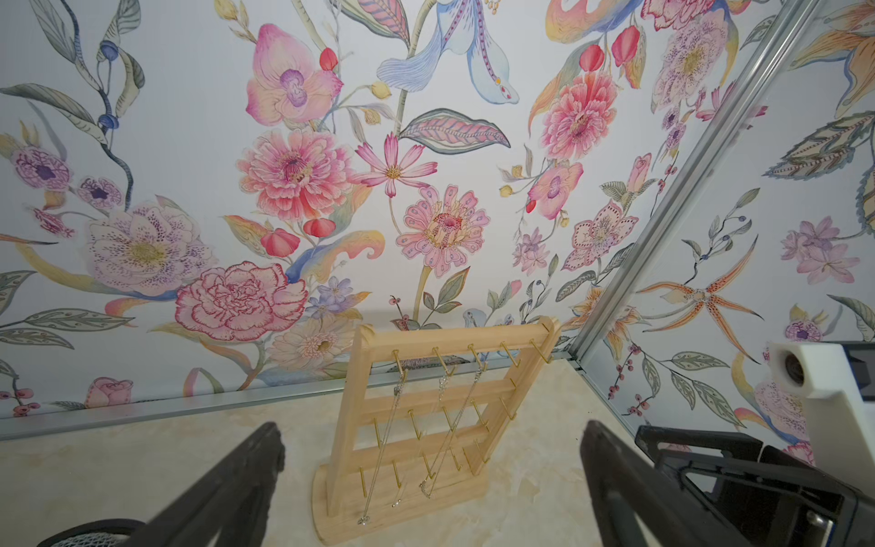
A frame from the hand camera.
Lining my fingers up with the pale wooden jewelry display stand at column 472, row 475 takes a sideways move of 2.3 in to the right.
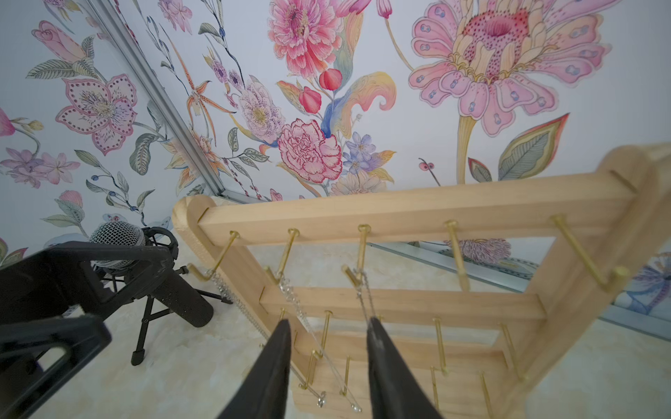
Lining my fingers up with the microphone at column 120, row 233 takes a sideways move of 9.2 in to the left.
